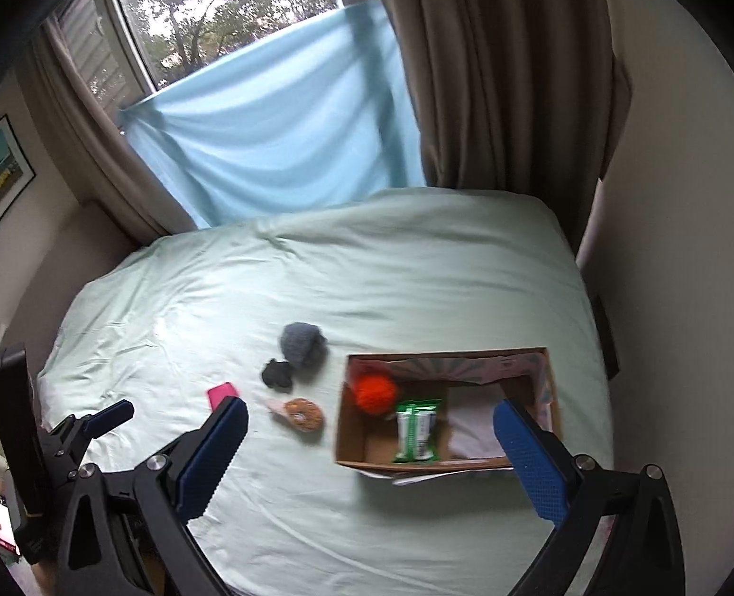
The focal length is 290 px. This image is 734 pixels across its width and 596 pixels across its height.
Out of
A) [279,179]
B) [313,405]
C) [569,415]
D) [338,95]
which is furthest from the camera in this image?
[279,179]

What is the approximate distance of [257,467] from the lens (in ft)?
1.523

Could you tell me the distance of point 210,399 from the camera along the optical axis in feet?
1.743

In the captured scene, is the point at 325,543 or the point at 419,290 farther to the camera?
the point at 419,290

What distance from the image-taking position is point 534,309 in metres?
0.512

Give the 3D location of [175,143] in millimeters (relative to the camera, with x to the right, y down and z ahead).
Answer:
(-838, -700, 943)

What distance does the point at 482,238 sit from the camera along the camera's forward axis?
0.641 metres

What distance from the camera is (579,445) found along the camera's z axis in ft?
1.101

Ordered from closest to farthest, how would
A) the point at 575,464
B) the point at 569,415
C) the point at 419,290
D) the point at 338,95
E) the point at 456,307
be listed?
the point at 575,464 → the point at 569,415 → the point at 456,307 → the point at 419,290 → the point at 338,95

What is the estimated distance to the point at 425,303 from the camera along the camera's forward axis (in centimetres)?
59.0

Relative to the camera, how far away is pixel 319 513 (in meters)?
0.391

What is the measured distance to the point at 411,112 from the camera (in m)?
0.805

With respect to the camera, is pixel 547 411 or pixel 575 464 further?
pixel 547 411

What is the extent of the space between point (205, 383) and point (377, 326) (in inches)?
17.48

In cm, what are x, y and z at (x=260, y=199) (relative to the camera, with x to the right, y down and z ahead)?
(-47.0, -44.0, 117.7)

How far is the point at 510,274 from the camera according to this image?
57.2 cm

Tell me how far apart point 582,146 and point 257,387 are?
1.031 m

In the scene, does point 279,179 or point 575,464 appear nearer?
point 575,464

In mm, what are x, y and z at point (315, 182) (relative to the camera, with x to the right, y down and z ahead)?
(-205, -460, 1081)

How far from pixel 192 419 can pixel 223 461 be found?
2.107 ft

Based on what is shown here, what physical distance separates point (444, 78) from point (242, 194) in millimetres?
978

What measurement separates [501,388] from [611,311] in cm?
48.3

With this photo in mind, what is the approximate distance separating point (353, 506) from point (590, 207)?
95.6 centimetres
